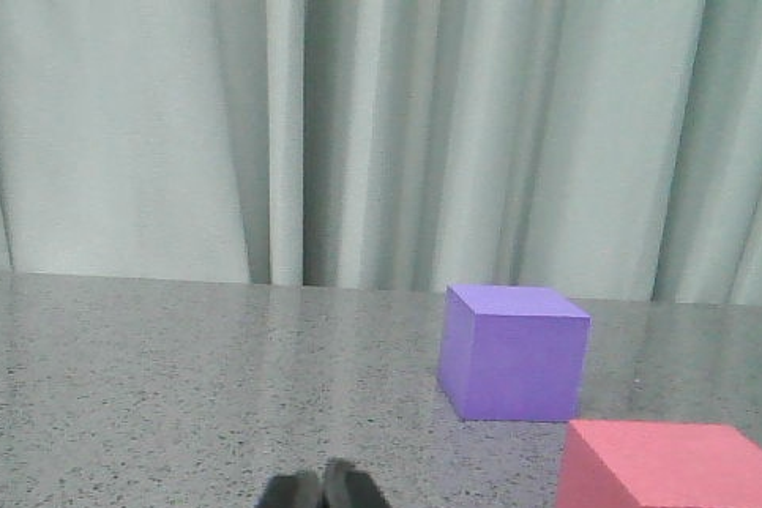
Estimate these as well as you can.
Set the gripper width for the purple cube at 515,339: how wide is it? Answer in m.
The width of the purple cube at 515,339 is 0.082 metres.

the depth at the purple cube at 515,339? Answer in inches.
The purple cube at 515,339 lies at roughly 15.7 inches from the camera.

